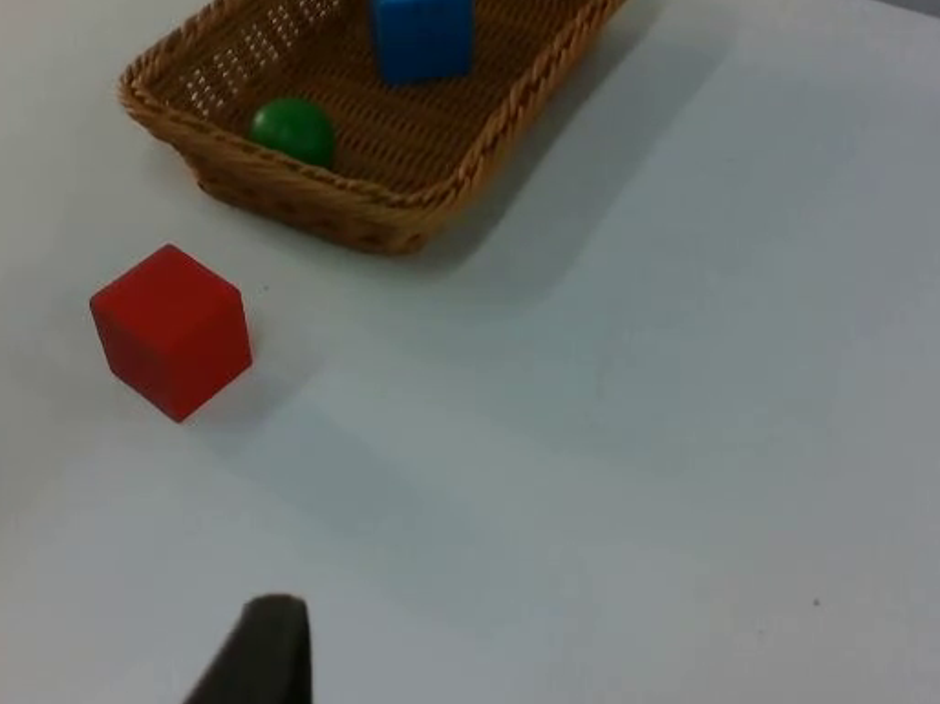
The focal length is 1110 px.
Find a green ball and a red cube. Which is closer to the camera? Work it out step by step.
Green ball: at (291, 132), depth ≈ 54.6 cm
Red cube: at (172, 330), depth ≈ 46.7 cm
Compare the depths: 46.7 < 54.6
Closer: red cube
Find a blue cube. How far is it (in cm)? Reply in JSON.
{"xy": [419, 11], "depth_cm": 58.9}
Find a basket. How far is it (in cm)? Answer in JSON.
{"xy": [322, 213], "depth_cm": 53.6}
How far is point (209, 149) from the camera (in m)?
0.529
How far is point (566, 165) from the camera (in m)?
0.597
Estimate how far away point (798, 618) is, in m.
0.419
